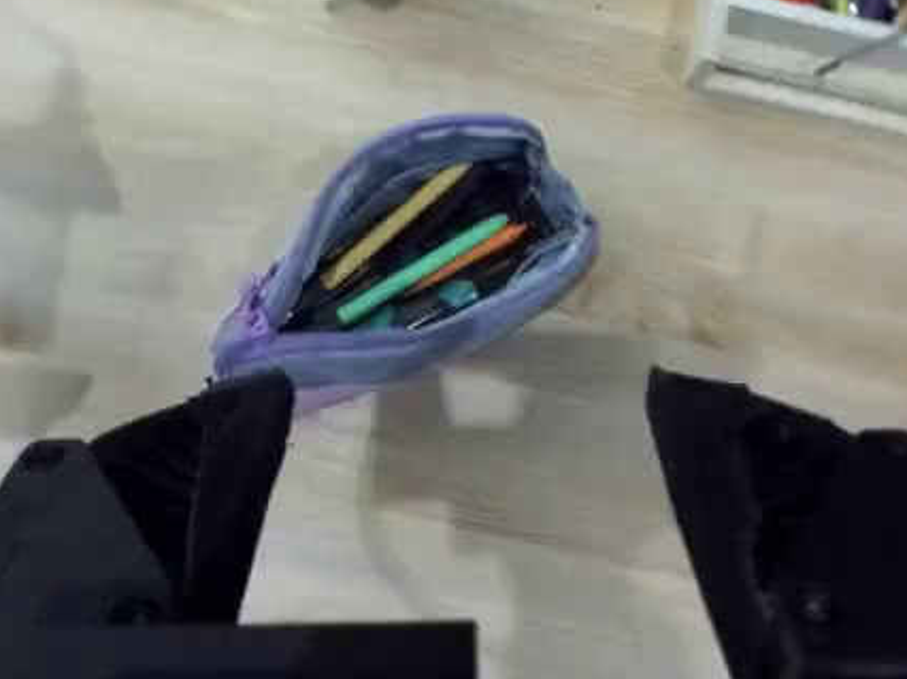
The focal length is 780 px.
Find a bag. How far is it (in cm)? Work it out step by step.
Pixel: (339, 362)
Opposite edges: (331, 179), (442, 361)
Apparent size = sqrt((442 - 331)**2 + (361 - 179)**2) = 213 px
True size ~ 10.2 cm
Distance from the camera = focal length * true size / apparent size = 780 * 10.2 / 213 = 37.4 cm
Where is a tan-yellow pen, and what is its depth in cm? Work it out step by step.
Pixel: (386, 230)
Opposite edges: (323, 285), (463, 164)
Apparent size = sqrt((463 - 323)**2 + (285 - 164)**2) = 185 px
True size ~ 10.2 cm
Distance from the camera = focal length * true size / apparent size = 780 * 10.2 / 185 = 43.0 cm
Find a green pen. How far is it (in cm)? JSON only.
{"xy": [397, 284], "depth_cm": 41.7}
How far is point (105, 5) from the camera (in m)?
0.48
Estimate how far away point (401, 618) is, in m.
0.45
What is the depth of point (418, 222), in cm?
43.1
